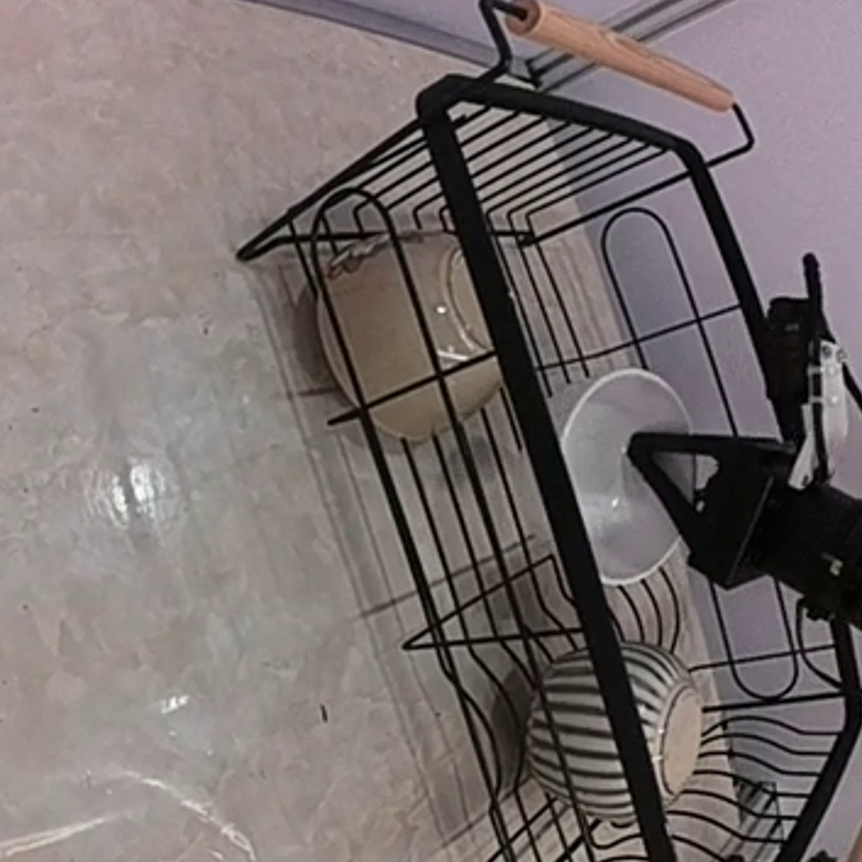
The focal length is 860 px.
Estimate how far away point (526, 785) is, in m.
0.51
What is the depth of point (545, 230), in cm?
64.1
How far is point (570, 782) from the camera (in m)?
0.46
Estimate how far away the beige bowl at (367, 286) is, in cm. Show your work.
True span ≈ 10.3 cm
Edge pixels: (373, 241), (435, 434)
Span in pixels = √((435 − 373)² + (434 − 241)²) = 203 px
Distance from the camera = focal length × true span ÷ span in pixels = 860 × 10.3 ÷ 203 = 43.6 cm
